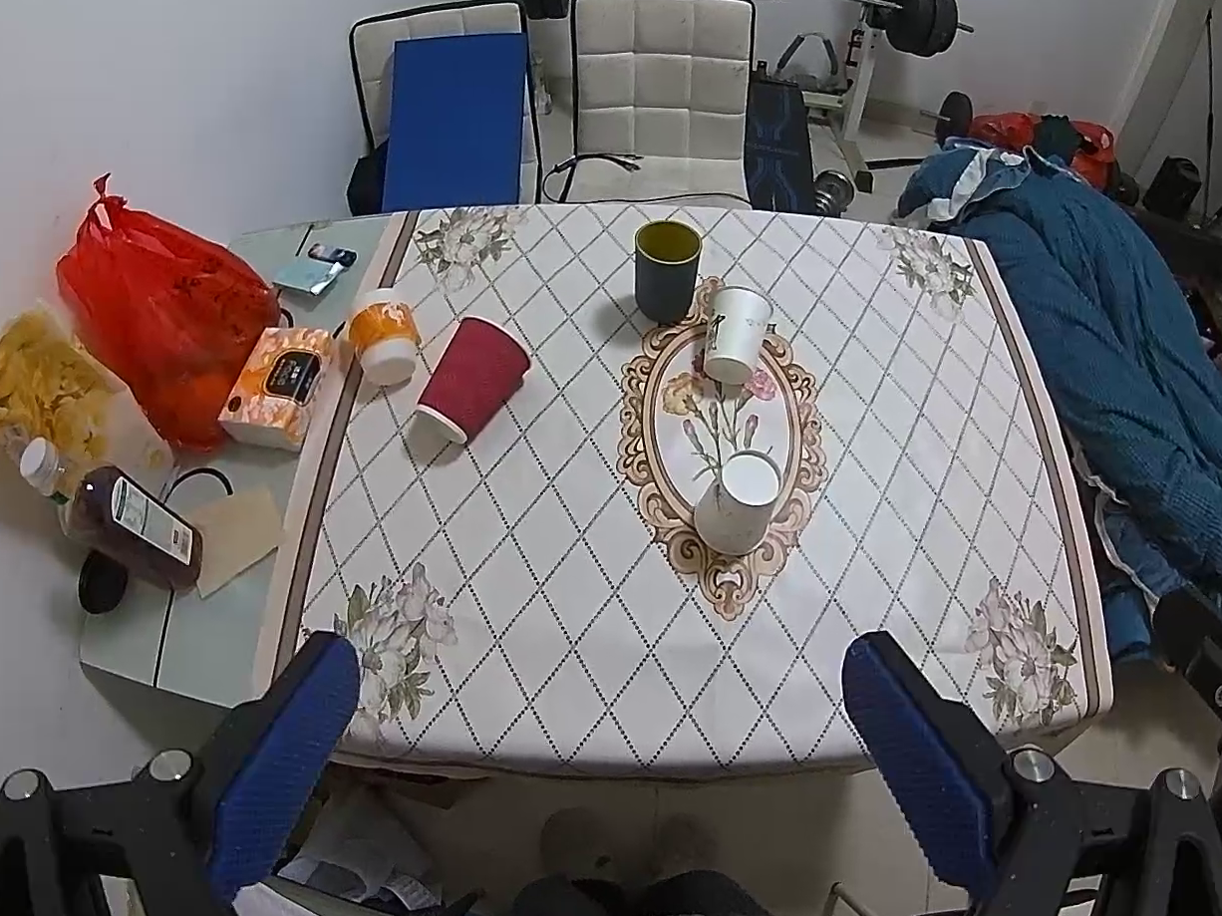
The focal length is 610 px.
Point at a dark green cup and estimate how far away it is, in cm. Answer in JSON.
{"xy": [668, 271], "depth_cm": 63.2}
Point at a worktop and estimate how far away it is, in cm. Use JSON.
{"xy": [573, 598], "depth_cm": 56.0}
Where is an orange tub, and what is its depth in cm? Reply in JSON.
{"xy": [383, 335], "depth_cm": 63.7}
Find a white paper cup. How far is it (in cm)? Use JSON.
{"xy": [738, 502], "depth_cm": 51.1}
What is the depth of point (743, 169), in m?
1.376
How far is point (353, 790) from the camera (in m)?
1.015
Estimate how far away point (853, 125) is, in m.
2.132
